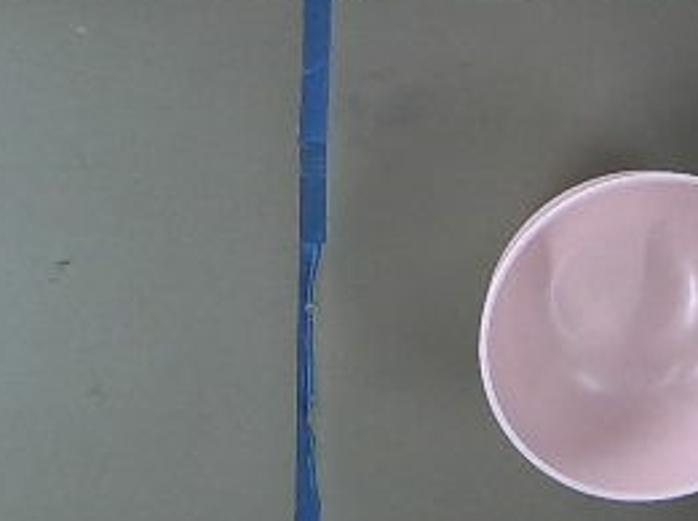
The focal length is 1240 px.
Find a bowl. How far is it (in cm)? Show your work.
Pixel: (653, 311)
Endpoints: (649, 172), (649, 500)
Span in pixels = 500 − 172 = 328 px
Physical span ≈ 11.7 cm
Distance = focal length × physical span / span in pixels = 1240 × 11.7 / 328 = 44.2 cm
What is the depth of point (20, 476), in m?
0.48
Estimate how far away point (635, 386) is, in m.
0.48
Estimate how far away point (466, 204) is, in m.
0.47
